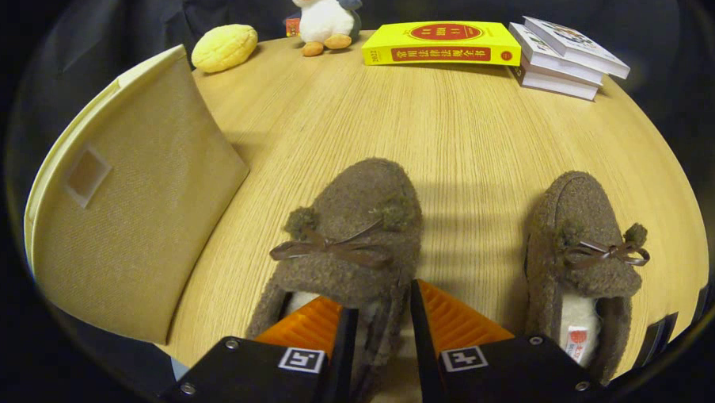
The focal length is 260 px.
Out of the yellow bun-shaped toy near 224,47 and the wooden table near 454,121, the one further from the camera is the yellow bun-shaped toy.
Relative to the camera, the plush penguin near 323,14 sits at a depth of 377 mm.
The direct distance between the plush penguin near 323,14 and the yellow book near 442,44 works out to 256 mm.
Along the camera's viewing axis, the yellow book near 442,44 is 309 mm out.
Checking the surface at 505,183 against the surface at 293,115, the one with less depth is the surface at 505,183.
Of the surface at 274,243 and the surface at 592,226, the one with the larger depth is the surface at 274,243.
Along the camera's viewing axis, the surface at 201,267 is 210 mm out.
